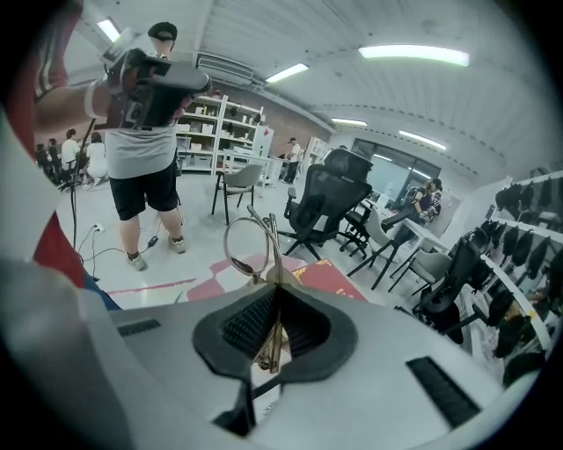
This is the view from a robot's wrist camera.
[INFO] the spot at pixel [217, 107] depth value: 255.7 centimetres
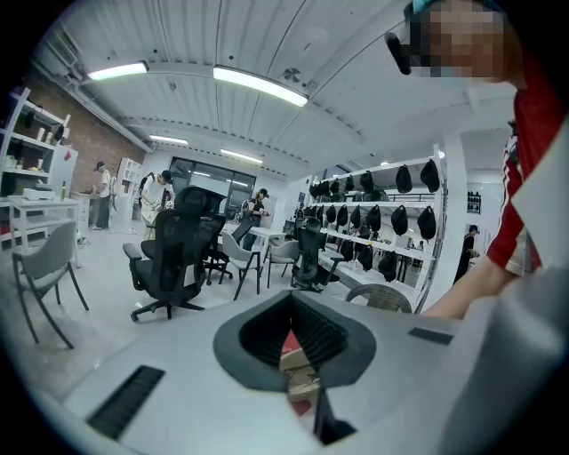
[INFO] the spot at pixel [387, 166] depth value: 118.4 centimetres
